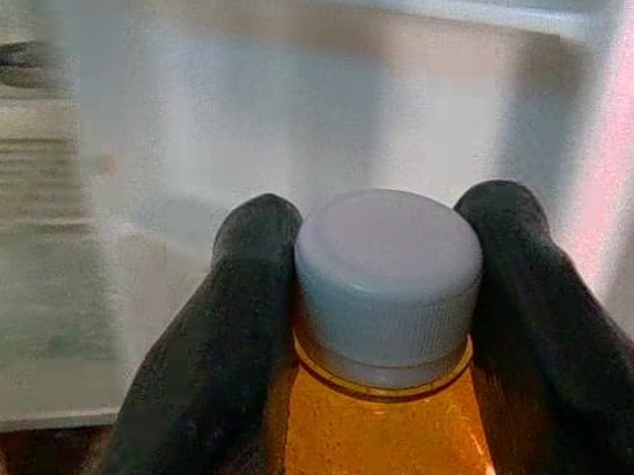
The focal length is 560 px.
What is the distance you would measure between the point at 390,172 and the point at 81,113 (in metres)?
0.221

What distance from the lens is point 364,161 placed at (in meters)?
0.375

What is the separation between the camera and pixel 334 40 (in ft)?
1.112

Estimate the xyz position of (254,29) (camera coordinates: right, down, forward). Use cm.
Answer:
(-4.2, -14.1, 36.5)

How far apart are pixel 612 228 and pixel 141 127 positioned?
33.8cm

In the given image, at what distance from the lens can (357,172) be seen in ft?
1.257

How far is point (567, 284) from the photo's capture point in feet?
0.225

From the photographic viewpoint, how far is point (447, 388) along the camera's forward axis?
83 mm

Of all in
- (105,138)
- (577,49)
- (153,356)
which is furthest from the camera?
(105,138)

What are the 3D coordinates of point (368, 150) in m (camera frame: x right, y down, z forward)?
(0.035, -0.059, 0.369)

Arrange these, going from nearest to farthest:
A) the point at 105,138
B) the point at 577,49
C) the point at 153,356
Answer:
the point at 153,356 < the point at 577,49 < the point at 105,138

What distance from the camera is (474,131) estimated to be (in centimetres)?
31.9

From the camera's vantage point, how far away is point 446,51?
0.305 metres

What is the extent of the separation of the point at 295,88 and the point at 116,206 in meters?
0.178

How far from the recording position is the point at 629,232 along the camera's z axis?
0.246 metres

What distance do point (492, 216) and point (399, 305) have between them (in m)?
0.024

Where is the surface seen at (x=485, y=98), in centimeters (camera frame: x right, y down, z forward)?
(9.7, -8.0, 30.6)

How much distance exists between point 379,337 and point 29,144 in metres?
0.919

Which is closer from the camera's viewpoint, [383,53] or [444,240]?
[444,240]

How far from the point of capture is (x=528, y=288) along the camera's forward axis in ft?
0.225

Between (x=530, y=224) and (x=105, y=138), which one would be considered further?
(x=105, y=138)

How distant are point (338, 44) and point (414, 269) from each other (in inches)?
11.55

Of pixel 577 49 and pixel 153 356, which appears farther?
pixel 577 49
